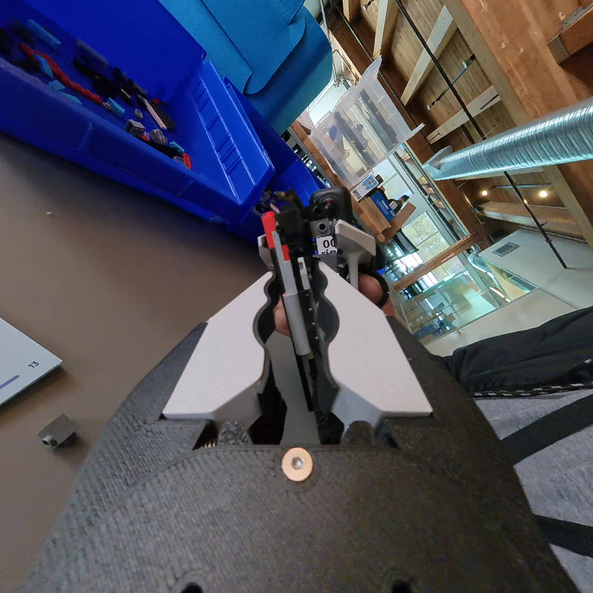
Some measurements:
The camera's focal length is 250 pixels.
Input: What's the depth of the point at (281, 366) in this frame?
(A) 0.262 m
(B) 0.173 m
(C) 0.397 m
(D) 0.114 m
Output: (A)
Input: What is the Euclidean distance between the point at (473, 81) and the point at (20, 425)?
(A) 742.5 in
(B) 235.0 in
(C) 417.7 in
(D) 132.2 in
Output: (B)
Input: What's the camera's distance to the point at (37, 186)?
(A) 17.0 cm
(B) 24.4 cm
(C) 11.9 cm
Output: (A)
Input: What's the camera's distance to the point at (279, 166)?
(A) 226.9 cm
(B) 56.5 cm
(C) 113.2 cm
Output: (B)
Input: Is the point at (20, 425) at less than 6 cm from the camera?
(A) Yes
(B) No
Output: (B)
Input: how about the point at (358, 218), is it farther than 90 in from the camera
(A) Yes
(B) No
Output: (B)
